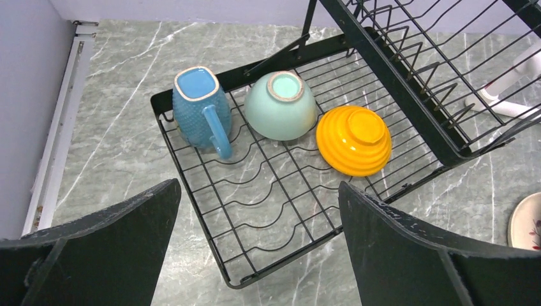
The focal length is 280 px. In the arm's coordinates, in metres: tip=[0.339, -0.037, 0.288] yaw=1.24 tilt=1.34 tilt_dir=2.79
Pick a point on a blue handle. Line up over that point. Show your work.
Blue handle: at (219, 138)
Where the gripper would land: (244, 247)
Offset right in the image ≈ -0.041 m
Offset up in the image ≈ 0.122 m
Image right, in the arm's axes = (cos(yaw), sin(yaw)) = (cos(1.24), sin(1.24)) = (0.325, 0.946)
Image up, in the arm's axes = (-sin(yaw), cos(yaw)) = (-0.946, 0.325)
Move = offset right × image right + offset up × image up = -0.041 × (0.325, 0.946) + 0.122 × (-0.946, 0.325) = (-0.129, 0.001) m
Target = tip + move = (0.339, -0.037) + (-0.129, 0.001) = (0.210, -0.036) m
Distance to move = √((-0.129)² + 0.001²) = 0.129 m
Lined up already (within 0.02 m)? 0.129 ≥ 0.02, so no
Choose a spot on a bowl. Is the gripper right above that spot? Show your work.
Bowl: at (352, 132)
Where the gripper would land: (244, 247)
Offset right in the image ≈ 0.146 m
Offset up in the image ≈ 0.156 m
Image right, in the arm's axes = (cos(yaw), sin(yaw)) = (cos(1.24), sin(1.24)) = (0.325, 0.946)
Image up, in the arm's axes = (-sin(yaw), cos(yaw)) = (-0.946, 0.325)
Move = offset right × image right + offset up × image up = 0.146 × (0.325, 0.946) + 0.156 × (-0.946, 0.325) = (-0.100, 0.189) m
Target = tip + move = (0.339, -0.037) + (-0.100, 0.189) = (0.239, 0.152) m
Distance to move = √((-0.100)² + 0.189²) = 0.214 m
Lined up (within 0.02 m)? 0.214 ≥ 0.02, so no
